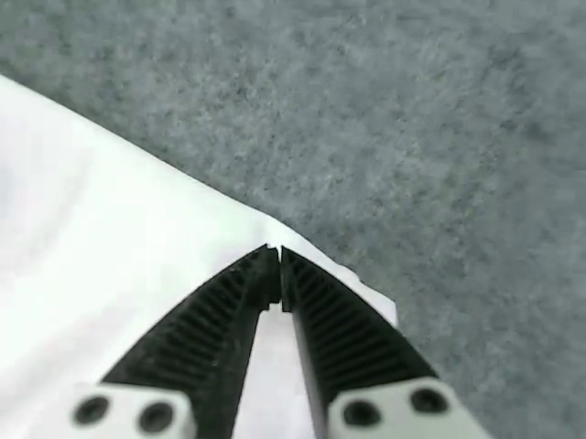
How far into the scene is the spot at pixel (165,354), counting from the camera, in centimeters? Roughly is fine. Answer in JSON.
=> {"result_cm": 9}
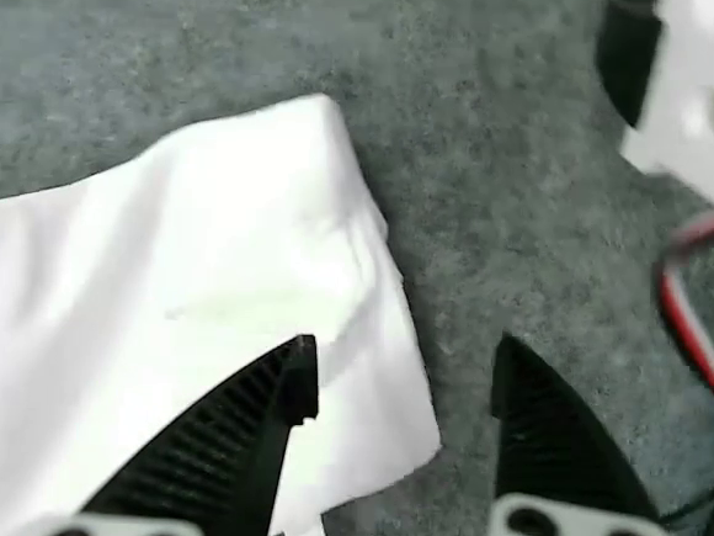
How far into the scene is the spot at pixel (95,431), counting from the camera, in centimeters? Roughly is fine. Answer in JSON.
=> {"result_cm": 20}
